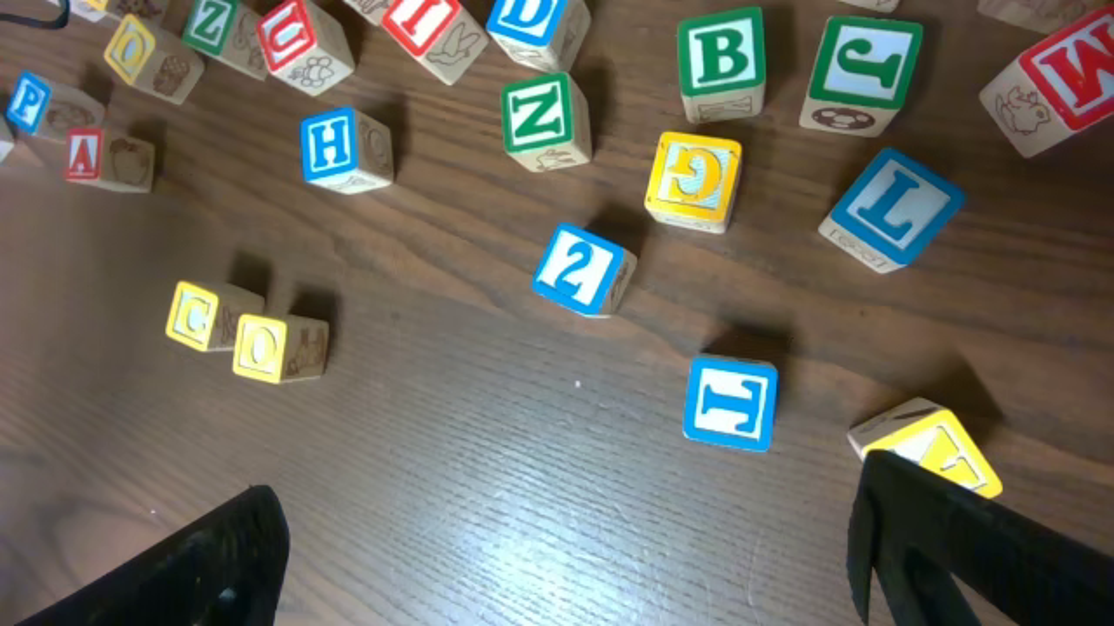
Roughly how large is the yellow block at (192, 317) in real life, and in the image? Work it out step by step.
Actual span ~ 3.0 cm
Edges: (186, 343), (200, 287)
Apparent span = sqrt((200 - 186)**2 + (343 - 287)**2) = 58 px
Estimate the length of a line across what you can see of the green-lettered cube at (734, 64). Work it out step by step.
Actual span ~ 3.0 cm
Edges: (679, 68), (764, 62)
Apparent span = sqrt((764 - 679)**2 + (68 - 62)**2) = 85 px
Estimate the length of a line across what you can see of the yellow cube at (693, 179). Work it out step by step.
Actual span ~ 3.0 cm
Edges: (653, 171), (734, 189)
Apparent span = sqrt((734 - 653)**2 + (189 - 171)**2) = 83 px
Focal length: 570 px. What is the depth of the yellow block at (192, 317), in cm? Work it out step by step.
Depth = focal length * actual span / apparent span = 570 * 3.0 / 58 = 29.5 cm
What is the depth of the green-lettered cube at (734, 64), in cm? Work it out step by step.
Depth = focal length * actual span / apparent span = 570 * 3.0 / 85 = 20.1 cm
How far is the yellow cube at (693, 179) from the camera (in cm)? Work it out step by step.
Depth = focal length * actual span / apparent span = 570 * 3.0 / 83 = 20.6 cm
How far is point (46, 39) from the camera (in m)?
0.368
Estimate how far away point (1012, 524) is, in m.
0.066
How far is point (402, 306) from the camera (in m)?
0.278
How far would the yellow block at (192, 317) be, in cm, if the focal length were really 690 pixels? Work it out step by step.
Depth = focal length * actual span / apparent span = 690 * 3.0 / 58 = 35.7 cm
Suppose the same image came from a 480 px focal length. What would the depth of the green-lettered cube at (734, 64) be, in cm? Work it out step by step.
Depth = focal length * actual span / apparent span = 480 * 3.0 / 85 = 16.9 cm
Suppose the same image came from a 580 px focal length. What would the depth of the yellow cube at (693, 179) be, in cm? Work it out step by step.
Depth = focal length * actual span / apparent span = 580 * 3.0 / 83 = 21.0 cm
